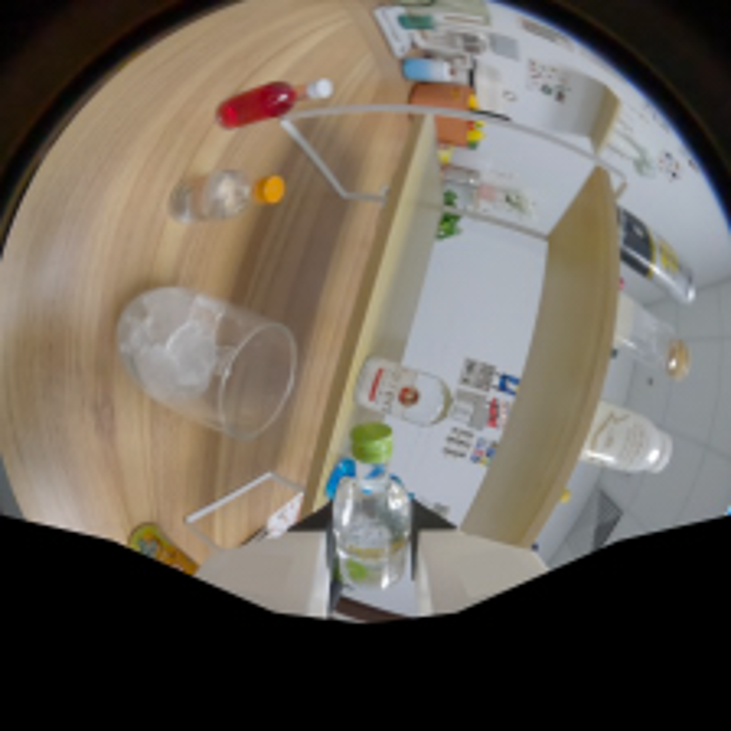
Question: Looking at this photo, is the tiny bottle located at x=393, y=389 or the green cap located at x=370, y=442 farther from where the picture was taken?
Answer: The tiny bottle

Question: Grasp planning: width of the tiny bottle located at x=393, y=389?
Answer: 1.3 in

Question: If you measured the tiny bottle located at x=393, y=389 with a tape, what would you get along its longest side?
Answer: 2.5 in

